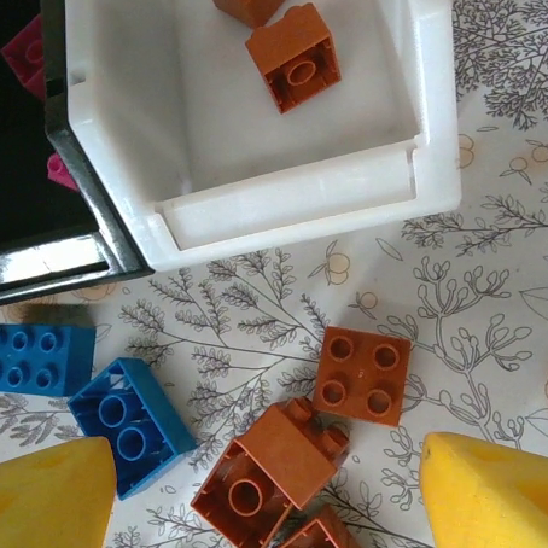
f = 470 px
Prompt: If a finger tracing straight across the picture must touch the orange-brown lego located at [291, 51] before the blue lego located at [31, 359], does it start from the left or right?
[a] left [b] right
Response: [b] right

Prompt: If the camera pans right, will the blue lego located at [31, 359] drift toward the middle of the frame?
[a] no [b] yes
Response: [a] no

